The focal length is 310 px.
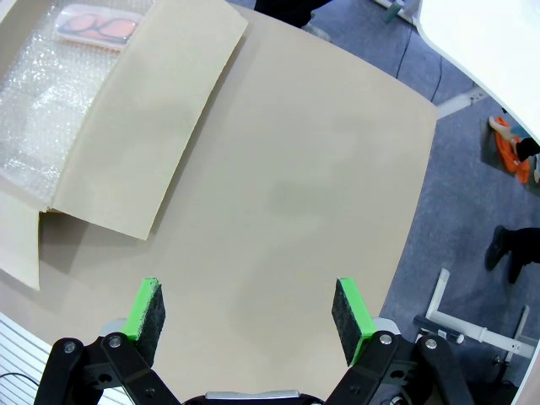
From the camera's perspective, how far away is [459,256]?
1.46 metres

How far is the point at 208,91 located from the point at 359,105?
0.23 m

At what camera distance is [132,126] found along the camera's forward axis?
312 millimetres

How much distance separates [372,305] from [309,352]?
0.12 metres

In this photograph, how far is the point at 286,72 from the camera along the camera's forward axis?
1.374 ft

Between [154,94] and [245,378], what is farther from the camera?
[245,378]

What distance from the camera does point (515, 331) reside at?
1551 mm

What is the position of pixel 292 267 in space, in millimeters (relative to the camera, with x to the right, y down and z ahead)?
(29, 79, 405)

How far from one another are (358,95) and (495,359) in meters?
2.15

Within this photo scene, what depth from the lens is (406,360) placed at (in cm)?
8.3

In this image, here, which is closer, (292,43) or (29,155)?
(29,155)

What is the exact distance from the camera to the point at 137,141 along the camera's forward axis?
32.0cm

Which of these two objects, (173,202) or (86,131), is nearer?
(86,131)

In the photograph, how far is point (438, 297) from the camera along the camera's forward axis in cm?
140.3

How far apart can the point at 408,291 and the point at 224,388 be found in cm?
127.9

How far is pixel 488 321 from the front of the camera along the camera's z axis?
149.9cm

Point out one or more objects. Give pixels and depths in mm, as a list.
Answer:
- pink case [95,25]: 341 mm

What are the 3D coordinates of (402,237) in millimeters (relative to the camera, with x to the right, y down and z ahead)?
(203, 45, 436)
